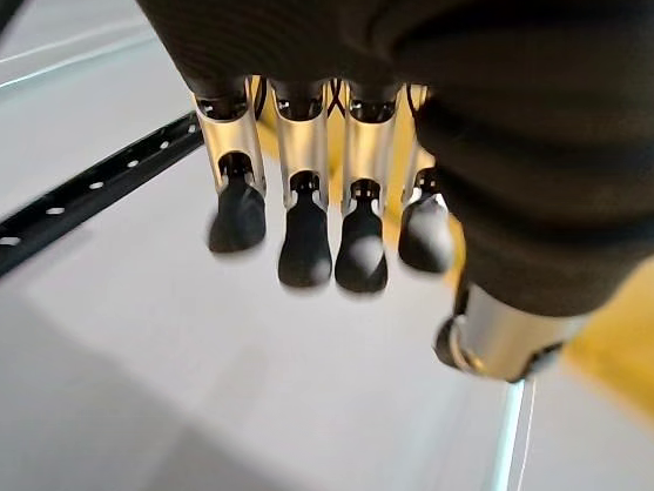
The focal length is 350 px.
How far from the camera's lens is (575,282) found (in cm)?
12.6

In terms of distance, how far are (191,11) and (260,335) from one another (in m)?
0.688

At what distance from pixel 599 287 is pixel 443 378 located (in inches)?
30.97

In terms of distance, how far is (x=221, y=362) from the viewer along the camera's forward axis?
651 mm

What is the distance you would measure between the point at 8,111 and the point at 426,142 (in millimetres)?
979

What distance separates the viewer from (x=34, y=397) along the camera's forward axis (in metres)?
0.518

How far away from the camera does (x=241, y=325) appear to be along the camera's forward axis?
27.56 inches

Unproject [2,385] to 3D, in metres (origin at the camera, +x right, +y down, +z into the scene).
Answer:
(-0.468, 0.203, 0.508)

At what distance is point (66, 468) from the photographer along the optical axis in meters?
0.495

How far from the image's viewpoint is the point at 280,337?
2.370ft

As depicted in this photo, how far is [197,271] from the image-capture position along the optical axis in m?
0.715

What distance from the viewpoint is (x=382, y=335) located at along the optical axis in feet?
2.704

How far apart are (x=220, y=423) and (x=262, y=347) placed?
0.150 metres

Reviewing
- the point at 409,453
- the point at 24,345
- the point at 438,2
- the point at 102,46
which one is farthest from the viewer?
the point at 102,46

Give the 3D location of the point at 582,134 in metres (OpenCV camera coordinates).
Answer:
(0.054, -0.023, 0.075)

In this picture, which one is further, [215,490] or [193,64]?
[215,490]

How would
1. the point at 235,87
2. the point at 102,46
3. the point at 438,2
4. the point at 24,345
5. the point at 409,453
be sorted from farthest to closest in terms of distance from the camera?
1. the point at 102,46
2. the point at 409,453
3. the point at 24,345
4. the point at 235,87
5. the point at 438,2

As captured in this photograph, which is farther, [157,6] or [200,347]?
[200,347]

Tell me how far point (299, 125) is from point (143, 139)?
46.5 cm

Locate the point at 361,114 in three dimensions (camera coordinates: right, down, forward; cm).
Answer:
(1.0, -3.9, 10.7)

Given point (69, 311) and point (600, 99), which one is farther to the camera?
point (69, 311)

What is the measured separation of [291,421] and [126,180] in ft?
1.619

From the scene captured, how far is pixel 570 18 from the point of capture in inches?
2.34
